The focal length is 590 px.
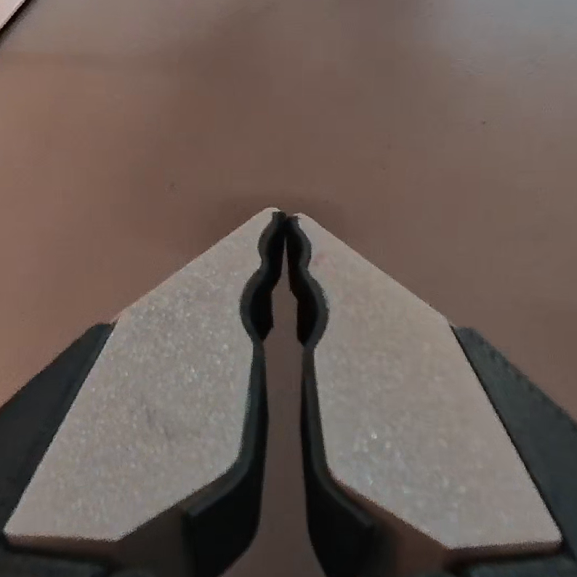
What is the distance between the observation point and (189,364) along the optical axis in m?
0.09

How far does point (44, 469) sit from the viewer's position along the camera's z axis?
73mm

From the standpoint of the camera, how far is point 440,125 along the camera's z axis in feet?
0.70

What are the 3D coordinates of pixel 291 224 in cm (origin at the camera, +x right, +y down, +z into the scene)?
(0.1, -1.4, 12.5)

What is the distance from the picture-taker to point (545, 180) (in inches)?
7.56

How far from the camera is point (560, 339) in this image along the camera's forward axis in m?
0.17

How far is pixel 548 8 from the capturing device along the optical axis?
226mm

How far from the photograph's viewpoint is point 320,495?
0.07m

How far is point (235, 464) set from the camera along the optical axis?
0.241 feet

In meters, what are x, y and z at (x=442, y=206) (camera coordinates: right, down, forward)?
(0.052, -0.028, 0.197)

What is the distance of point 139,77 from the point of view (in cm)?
26.4
